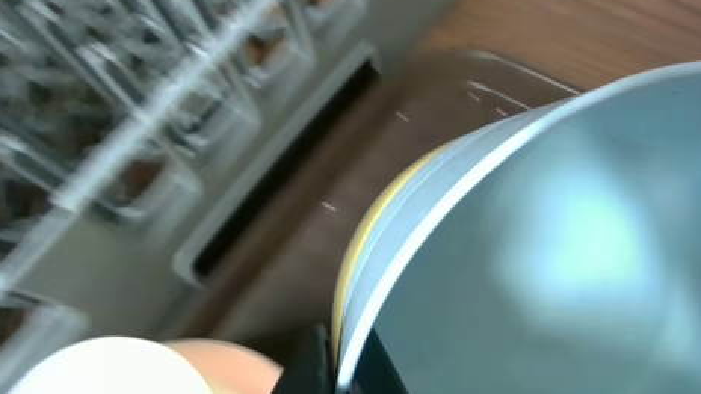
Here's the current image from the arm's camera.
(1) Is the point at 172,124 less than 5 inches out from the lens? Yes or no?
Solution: no
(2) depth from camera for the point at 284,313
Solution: 9.5 inches
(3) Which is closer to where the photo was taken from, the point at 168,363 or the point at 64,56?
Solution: the point at 168,363
